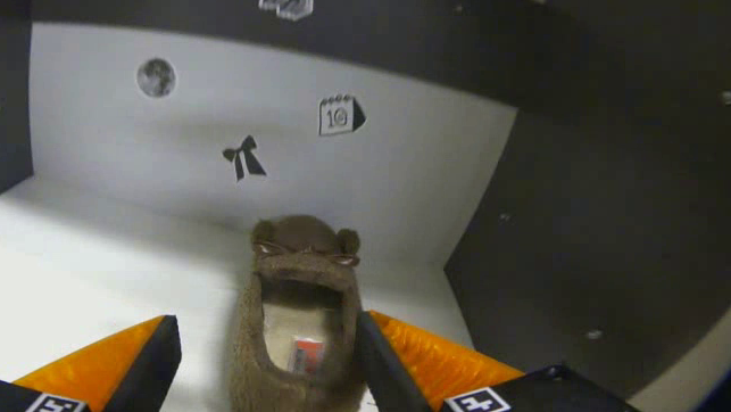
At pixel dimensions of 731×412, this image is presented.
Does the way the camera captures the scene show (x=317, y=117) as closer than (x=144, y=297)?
No

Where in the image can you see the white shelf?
(47, 290)

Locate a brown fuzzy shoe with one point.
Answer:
(297, 357)

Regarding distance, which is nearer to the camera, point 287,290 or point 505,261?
point 287,290

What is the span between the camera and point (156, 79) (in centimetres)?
26.7

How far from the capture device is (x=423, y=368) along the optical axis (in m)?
0.113

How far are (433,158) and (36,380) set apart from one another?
33.9cm

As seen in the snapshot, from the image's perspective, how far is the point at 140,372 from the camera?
0.090 m

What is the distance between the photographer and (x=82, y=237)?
0.259 meters

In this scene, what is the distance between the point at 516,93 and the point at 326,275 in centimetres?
25.8

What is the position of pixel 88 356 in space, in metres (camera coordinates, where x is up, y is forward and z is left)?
(-0.065, 0.089, 0.088)

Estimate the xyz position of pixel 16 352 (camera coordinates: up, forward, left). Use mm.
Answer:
(-124, 136, 209)

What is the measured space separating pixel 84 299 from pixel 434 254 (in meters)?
0.343

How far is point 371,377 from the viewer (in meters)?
0.133

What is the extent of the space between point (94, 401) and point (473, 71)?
0.353 meters

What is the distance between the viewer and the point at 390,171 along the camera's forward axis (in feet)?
1.127

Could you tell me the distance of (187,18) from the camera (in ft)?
0.802

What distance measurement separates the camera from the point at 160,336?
0.117 meters

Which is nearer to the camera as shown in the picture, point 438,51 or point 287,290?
point 287,290
